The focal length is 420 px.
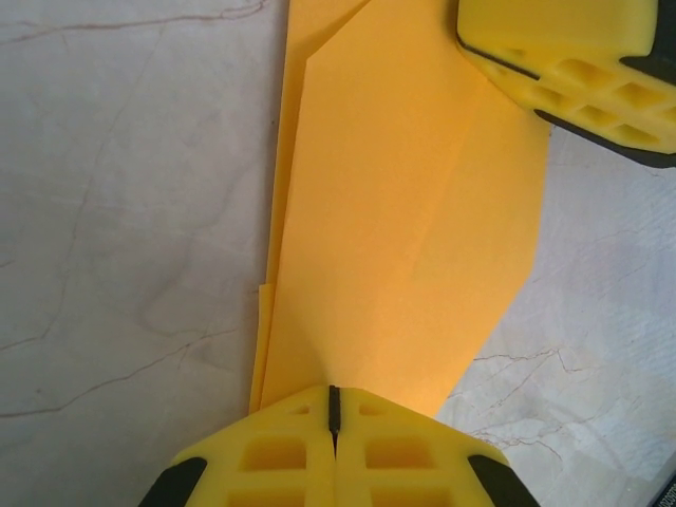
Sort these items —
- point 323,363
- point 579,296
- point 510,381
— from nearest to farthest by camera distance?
1. point 323,363
2. point 510,381
3. point 579,296

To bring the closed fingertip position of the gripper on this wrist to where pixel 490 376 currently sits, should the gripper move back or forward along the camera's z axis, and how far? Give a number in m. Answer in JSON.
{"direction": "forward", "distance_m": 0.042}

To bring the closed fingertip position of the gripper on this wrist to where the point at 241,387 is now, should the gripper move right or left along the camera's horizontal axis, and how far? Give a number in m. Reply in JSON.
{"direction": "left", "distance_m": 0.019}

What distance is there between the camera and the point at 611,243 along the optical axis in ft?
0.568

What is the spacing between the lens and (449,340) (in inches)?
4.64

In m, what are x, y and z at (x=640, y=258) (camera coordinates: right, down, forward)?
(0.147, 0.002, 0.195)

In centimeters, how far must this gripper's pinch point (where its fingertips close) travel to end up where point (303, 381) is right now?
1.1

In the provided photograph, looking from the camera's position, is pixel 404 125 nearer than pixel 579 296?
Yes

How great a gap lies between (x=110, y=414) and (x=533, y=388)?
0.143 m

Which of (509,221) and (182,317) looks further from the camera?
(509,221)

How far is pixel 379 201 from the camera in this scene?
9.3cm

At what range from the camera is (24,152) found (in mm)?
56

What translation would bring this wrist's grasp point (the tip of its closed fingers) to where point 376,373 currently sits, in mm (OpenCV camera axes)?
(10, -6, 10)

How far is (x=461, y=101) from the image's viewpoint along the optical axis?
10.3cm

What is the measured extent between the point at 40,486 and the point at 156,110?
0.062 metres

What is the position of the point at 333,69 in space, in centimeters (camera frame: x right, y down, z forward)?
(0.0, -3.6, 8.1)

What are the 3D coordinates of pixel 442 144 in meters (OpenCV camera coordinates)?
(0.027, -0.027, 0.102)

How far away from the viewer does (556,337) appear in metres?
0.158

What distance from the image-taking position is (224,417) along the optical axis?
0.265 ft

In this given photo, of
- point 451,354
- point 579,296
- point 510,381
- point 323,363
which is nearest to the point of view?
point 323,363

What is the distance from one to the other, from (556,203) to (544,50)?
0.072 meters

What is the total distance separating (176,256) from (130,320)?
0.013 meters

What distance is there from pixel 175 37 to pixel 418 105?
54 millimetres

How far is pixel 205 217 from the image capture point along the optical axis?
72 millimetres

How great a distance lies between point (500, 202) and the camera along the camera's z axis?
0.120 meters
